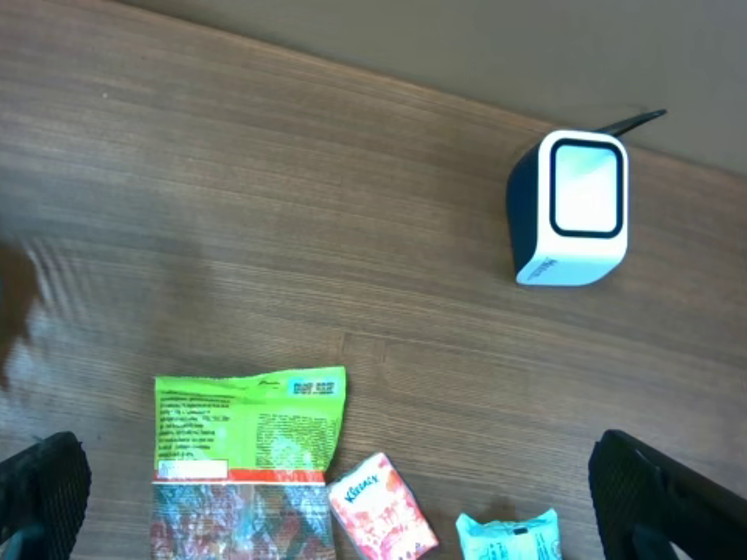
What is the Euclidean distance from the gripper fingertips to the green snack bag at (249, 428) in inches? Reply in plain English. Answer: The distance separating the green snack bag at (249, 428) from the fingertips is 11.2 inches.
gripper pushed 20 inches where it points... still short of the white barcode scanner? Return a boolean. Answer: false
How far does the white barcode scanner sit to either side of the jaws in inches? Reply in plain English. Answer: The lateral offset of the white barcode scanner from the gripper fingertips is 7.6 inches right.
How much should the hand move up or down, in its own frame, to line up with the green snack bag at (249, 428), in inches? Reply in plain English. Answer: The up/down move of the end effector in its own frame that lines it up with the green snack bag at (249, 428) is 7.2 inches down.
